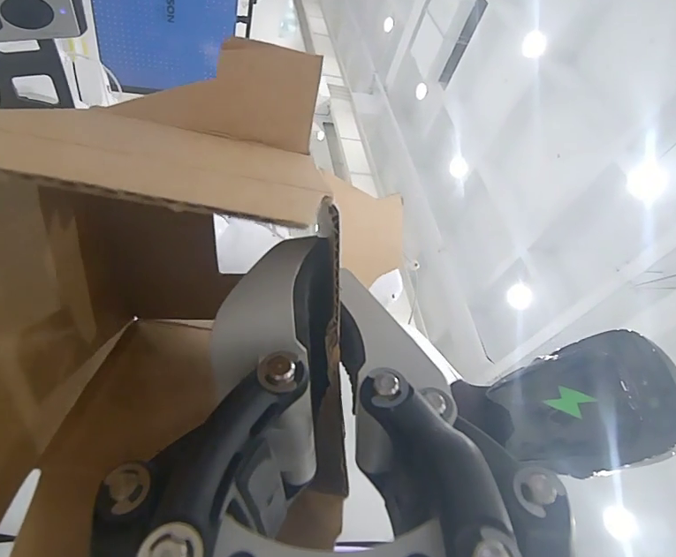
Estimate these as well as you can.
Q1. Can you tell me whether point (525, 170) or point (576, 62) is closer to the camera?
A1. Point (576, 62)

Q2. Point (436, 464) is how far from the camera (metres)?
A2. Approx. 0.07 m

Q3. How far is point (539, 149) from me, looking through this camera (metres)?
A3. Approx. 4.46 m

